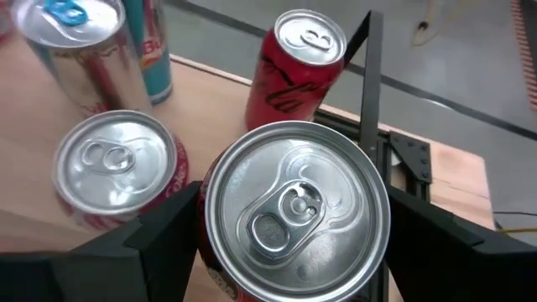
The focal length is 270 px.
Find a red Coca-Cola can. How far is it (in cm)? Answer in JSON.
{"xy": [299, 68], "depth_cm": 18.8}
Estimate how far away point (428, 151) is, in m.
0.363
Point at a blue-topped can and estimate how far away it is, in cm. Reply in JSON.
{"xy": [157, 74], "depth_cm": 24.7}
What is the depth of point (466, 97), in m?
1.757
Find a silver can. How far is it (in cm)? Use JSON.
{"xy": [73, 29], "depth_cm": 14.4}
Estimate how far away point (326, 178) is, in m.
0.084
